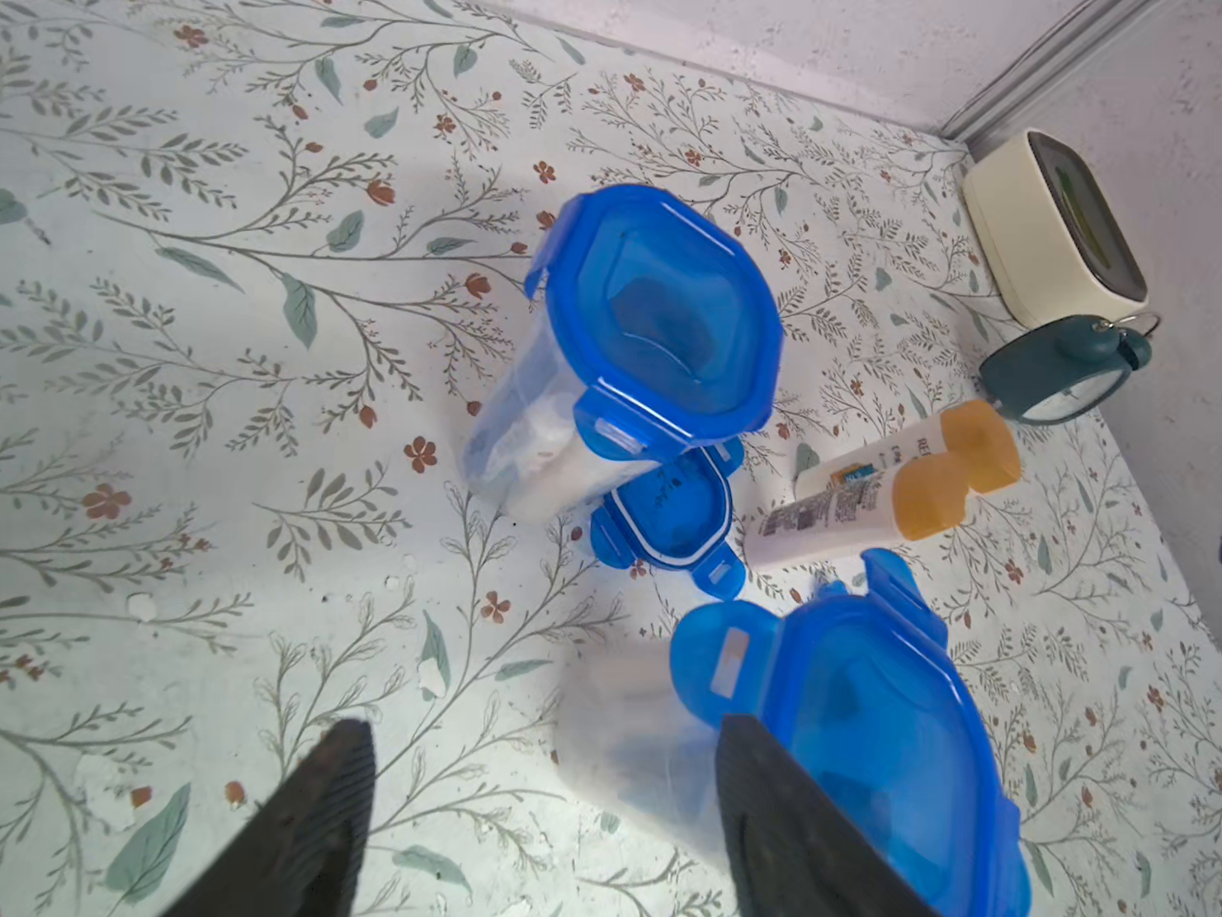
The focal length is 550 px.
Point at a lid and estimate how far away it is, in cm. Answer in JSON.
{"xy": [661, 303], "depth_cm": 19.1}
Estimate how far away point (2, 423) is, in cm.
21.4
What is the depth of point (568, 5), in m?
0.448
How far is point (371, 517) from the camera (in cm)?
25.3
